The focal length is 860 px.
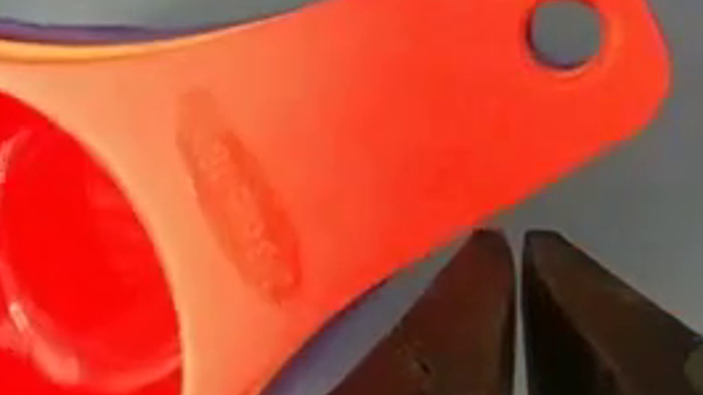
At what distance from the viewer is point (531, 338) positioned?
92mm

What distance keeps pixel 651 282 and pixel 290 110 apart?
7.2cm

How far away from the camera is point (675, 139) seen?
12.6 centimetres

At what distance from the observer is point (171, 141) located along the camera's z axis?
87mm

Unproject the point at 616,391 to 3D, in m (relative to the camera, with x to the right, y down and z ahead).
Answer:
(0.021, 0.015, 0.066)

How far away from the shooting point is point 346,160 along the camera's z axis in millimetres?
88

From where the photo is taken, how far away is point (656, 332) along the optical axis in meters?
0.075

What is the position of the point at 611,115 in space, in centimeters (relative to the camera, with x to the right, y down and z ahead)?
(2.8, -0.9, 9.0)

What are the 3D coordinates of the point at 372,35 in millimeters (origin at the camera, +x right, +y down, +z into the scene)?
(2, -16, 86)

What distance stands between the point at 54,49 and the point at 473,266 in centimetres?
4.8

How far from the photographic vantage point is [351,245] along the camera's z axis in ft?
0.291

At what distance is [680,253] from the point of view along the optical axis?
5.07 inches

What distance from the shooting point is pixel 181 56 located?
87 millimetres

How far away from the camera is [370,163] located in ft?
0.288

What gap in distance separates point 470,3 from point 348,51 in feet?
0.045
